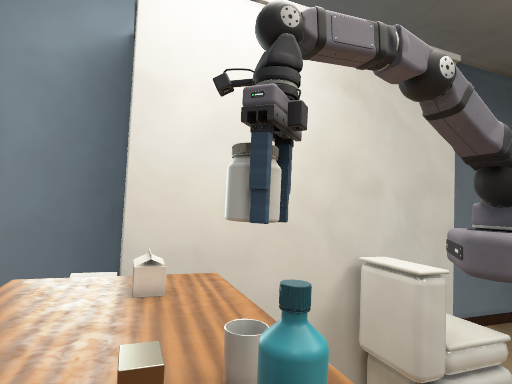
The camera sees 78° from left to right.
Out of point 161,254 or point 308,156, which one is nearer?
point 161,254

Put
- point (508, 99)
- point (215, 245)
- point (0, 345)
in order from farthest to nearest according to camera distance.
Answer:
1. point (508, 99)
2. point (215, 245)
3. point (0, 345)

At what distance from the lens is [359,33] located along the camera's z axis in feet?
1.598

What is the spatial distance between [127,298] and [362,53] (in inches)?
32.34

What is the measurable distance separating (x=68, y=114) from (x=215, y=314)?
182.3cm

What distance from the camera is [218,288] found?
1024mm

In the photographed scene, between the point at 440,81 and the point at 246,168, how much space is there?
0.385 m

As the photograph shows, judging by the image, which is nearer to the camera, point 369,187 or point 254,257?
point 254,257

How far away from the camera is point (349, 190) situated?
1.899 meters

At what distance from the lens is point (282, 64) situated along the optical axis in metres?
0.434

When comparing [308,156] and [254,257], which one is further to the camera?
[308,156]

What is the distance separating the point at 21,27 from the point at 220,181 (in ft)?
5.249

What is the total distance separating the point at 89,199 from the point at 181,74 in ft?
3.472

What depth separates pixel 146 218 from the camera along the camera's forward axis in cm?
146.9

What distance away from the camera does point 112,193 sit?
2085 mm

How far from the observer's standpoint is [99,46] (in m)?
2.085

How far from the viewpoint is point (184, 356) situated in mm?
553

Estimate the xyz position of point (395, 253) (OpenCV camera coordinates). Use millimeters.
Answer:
(888, 391, 2016)

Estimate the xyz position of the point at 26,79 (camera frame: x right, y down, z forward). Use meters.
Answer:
(-1.398, -0.685, 1.929)

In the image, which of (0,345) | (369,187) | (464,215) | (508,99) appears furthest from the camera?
(508,99)

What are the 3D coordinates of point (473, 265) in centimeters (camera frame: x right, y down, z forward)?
(38.2, 12.9, 55.7)

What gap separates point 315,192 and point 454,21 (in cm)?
214.1

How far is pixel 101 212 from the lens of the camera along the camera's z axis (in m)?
2.058
